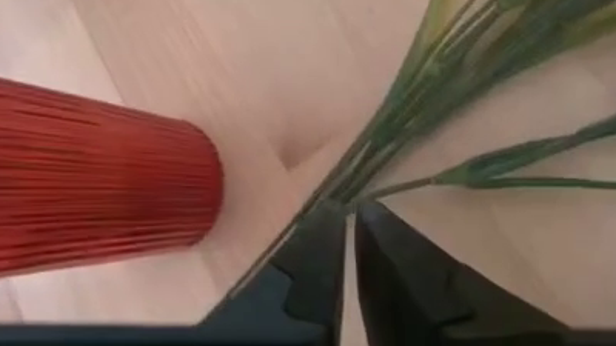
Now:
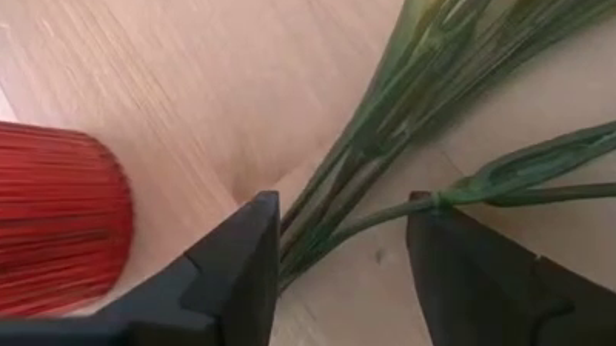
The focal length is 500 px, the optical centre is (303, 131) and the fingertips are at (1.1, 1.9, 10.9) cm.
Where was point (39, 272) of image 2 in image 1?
[159, 223]
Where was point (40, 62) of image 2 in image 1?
[142, 58]
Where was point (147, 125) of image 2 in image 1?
[221, 108]
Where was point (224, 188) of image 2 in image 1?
[275, 155]
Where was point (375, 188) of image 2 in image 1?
[389, 165]
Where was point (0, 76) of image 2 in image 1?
[110, 67]
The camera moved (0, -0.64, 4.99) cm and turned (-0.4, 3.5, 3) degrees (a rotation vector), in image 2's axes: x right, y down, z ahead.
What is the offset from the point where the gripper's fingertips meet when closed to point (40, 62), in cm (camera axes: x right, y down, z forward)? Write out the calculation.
Same point in image 1: (142, 58)
Lens distortion: small
Without the rotation = (142, 58) rotated by (0.4, -3.5, -3) degrees = (104, 62)
Disparity in x = 104 − 40 = 64 px
Pixels from centre = 104 − 303 = -199 px
Depth = (focal length × move right − pixels from centre × move ahead) / disparity = (500 × 0 − (-199) × 4.99) / 64 = (0 − (-993.01)) / 64 = 993.01 / 64 = 15.5 cm
Right of the camera = (x − centre x) × depth / focal length = (40 − 303) × 15.5 / 500 = -8.2 cm
Down from the camera = (y − centre y) × depth / focal length = (62 − 131) × 15.5 / 500 = -2.1 cm
Offset = (right, down, depth) − fingertips = (-8.2, -2.1, 15.5) − (1.1, 1.9, 10.9) = (-9.3, -4.0, 4.6) cm
Is that point where the fingertips would close? no
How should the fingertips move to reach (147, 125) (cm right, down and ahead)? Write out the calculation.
Same point in image 1: (221, 108)
Lens distortion: small
Without the rotation = (221, 108) rotated by (0.4, -3.5, -3) degrees = (188, 109)
Disparity in x = 188 − 147 = 41 px
Pixels from centre = 188 − 303 = -115 px
Depth = (focal length × move right − pixels from centre × move ahead) / disparity = (500 × 0 − (-115) × 4.99) / 41 = (0 − (-573.85)) / 41 = 573.85 / 41 = 14.0 cm
Right of the camera = (x − centre x) × depth / focal length = (147 − 303) × 14.0 / 500 = -4.4 cm
Down from the camera = (y − centre y) × depth / focal length = (125 − 131) × 14.0 / 500 = -0.2 cm
Offset = (right, down, depth) − fingertips = (-4.4, -0.2, 14.0) − (1.1, 1.9, 10.9) = (-5.5, -2.1, 3.1) cm
Is that point where the fingertips would close? no
